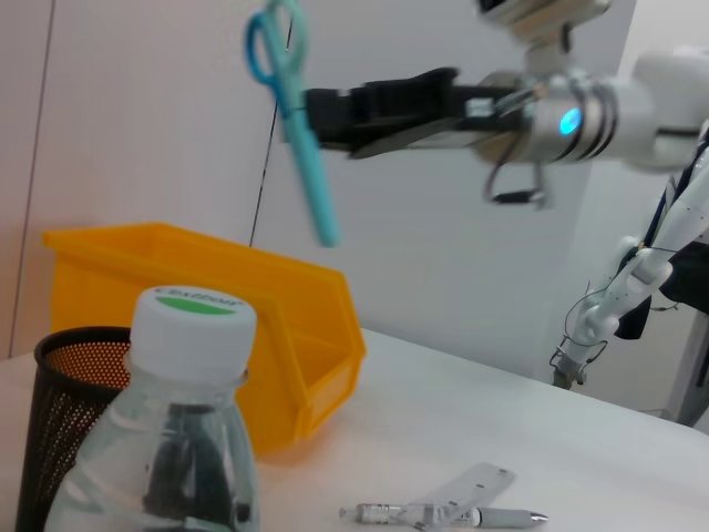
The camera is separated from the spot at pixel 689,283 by 1.87 m.
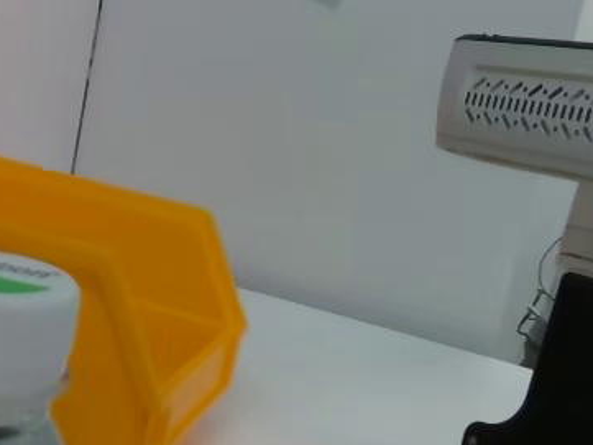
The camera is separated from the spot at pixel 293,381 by 0.67 m.
